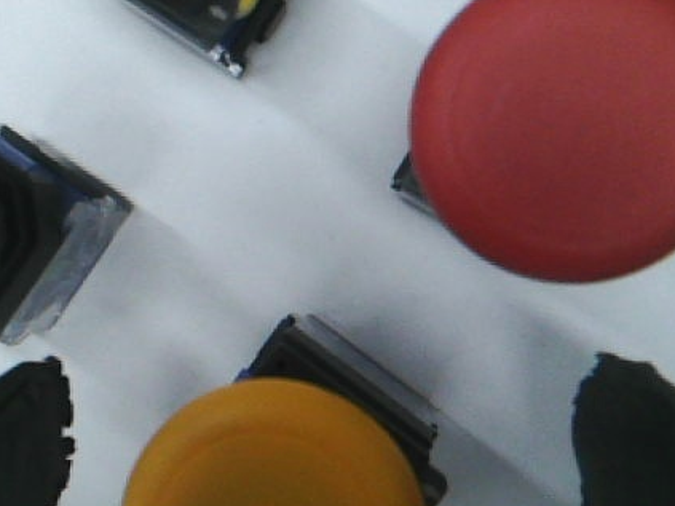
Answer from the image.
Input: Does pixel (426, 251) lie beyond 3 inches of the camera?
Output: yep
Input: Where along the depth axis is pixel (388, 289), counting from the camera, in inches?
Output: 6.7 inches
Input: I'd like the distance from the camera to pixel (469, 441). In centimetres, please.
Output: 16.8 centimetres
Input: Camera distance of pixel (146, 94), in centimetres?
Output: 17.5 centimetres
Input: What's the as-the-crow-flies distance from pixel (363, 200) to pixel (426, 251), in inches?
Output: 0.7 inches
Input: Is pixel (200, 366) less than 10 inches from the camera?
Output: yep
